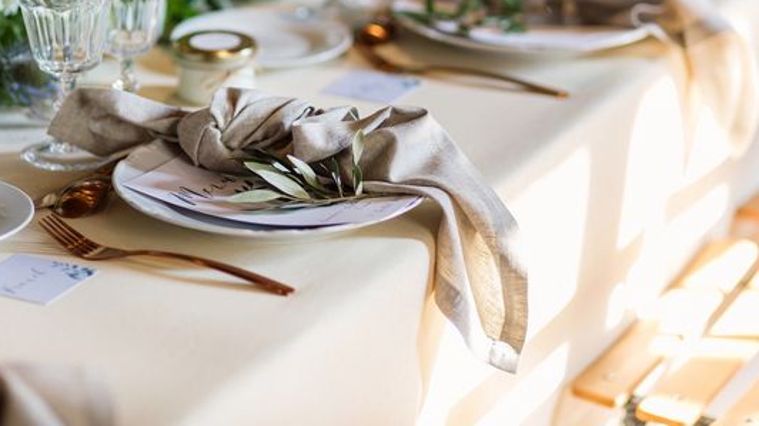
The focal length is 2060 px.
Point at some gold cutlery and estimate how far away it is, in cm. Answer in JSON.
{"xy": [111, 252], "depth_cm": 157.2}
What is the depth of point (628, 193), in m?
2.00
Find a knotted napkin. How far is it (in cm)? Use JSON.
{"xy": [387, 170], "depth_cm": 162.8}
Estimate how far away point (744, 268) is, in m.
2.21
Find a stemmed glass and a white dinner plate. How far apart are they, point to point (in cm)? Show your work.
Stemmed glass: at (66, 29), depth: about 170.6 cm
White dinner plate: at (216, 222), depth: about 159.1 cm
Offset in the image plane: about 20.0 cm
Depth offset = 170.6 - 159.1 = 11.5 cm
Distance = sqrt(offset in the image plane^2 + depth offset^2) = sqrt(20.0^2 + 11.5^2) = 23.1 cm
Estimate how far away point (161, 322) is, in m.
1.48
